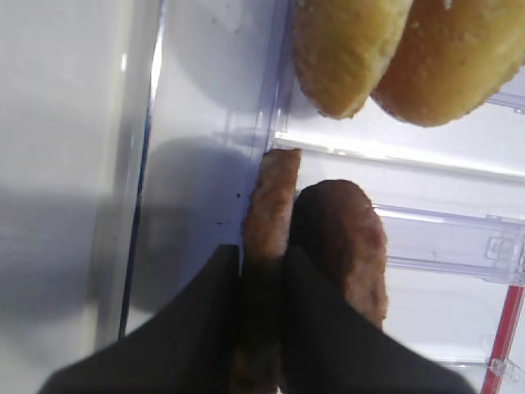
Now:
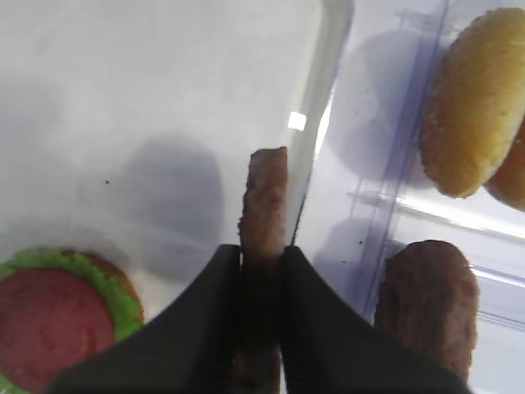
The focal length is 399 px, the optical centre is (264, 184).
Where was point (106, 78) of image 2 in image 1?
out of view
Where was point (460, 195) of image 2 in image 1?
[346, 113]
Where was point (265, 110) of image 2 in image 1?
[77, 23]
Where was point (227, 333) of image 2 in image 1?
on the gripper
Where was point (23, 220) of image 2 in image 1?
out of view
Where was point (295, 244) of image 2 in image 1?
[155, 209]
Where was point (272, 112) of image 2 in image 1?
[88, 24]
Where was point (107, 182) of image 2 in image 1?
out of view
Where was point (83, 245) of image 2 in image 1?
out of view
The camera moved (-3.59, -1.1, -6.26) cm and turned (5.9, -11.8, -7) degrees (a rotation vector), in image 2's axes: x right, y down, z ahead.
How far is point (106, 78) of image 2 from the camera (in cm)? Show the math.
Match in image 1: out of view, so can't triangulate
Depth by eye ≈ 26.0 cm
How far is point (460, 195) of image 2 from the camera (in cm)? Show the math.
Match in image 1: (346, 113)
Lens distortion: small
Corrected for the turn = (346, 113) rotated by (-5.9, 11.8, 7) degrees = (441, 168)
Parallax in y = 168 − 195 = -27 px
Pixels from centre = 168 − 184 = -16 px
Depth = (focal length × move down − pixels from centre × move ahead) / parallax = (399 × (-1.1) − (-16) × (-6.26)) / (-27) = (-438.9 − 100.16) / (-27) = -539.06 / (-27) = 20.0 cm
